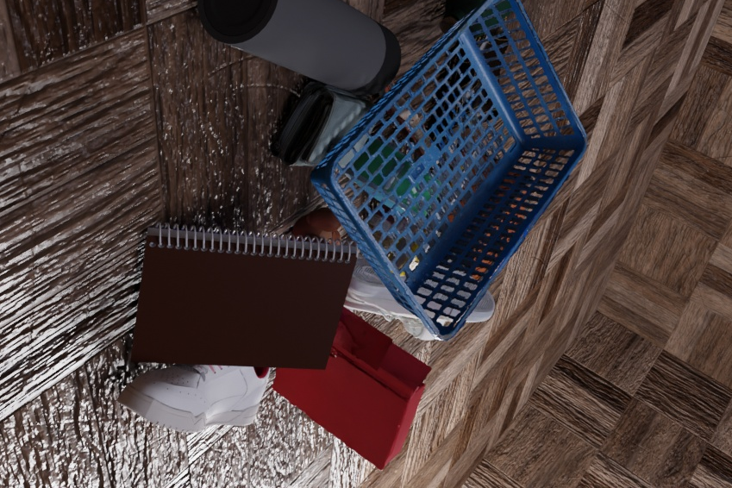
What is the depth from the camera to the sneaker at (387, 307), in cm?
120.2
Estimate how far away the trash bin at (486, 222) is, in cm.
129.5
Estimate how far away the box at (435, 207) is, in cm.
114.8
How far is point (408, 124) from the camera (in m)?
1.026
